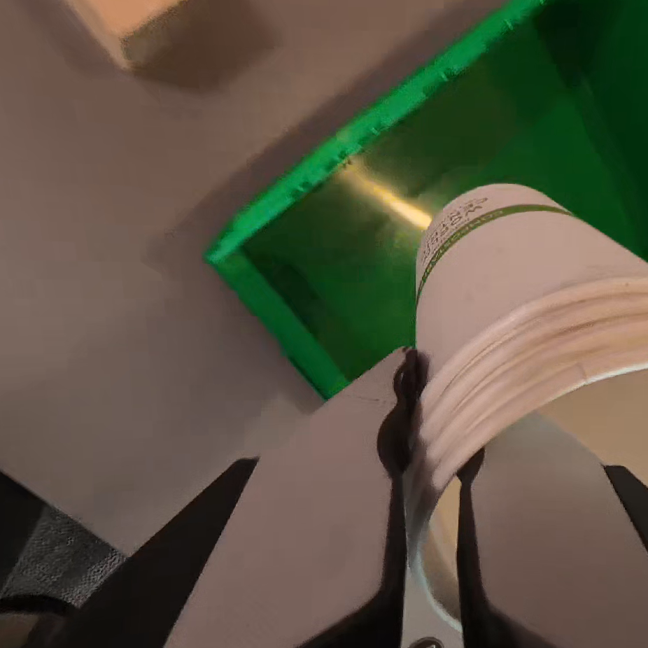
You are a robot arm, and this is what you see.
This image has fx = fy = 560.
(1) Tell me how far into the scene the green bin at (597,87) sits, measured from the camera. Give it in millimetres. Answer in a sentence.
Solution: In this image, the depth of the green bin at (597,87) is roughly 388 millimetres.
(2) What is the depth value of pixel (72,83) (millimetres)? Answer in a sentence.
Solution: Along the camera's viewing axis, pixel (72,83) is 337 millimetres out.
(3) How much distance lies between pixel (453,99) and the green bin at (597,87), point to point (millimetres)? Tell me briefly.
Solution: Straight-line distance, pixel (453,99) to the green bin at (597,87): 107 millimetres.
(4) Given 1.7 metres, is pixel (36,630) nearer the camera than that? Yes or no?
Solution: Yes
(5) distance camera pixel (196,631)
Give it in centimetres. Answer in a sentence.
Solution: From where the picture was taken, pixel (196,631) is about 7 centimetres away.
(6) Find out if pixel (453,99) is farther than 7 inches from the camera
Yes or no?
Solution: Yes
